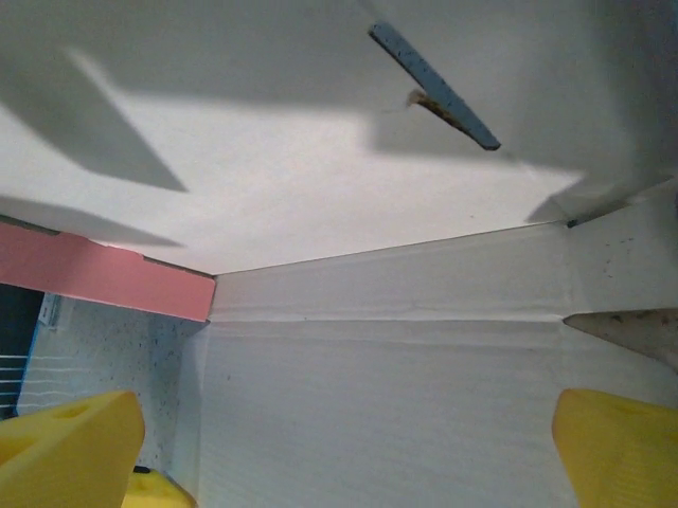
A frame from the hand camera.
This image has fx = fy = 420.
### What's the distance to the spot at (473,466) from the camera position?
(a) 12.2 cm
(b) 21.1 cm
a

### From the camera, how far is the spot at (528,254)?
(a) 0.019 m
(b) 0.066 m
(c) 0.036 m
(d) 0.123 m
d

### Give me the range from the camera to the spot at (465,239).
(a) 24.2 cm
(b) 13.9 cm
b

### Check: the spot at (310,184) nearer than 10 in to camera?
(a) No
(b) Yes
b

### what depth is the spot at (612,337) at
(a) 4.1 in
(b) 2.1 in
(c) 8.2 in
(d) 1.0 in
a

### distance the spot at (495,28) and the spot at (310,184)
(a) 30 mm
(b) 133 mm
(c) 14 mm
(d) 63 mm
d

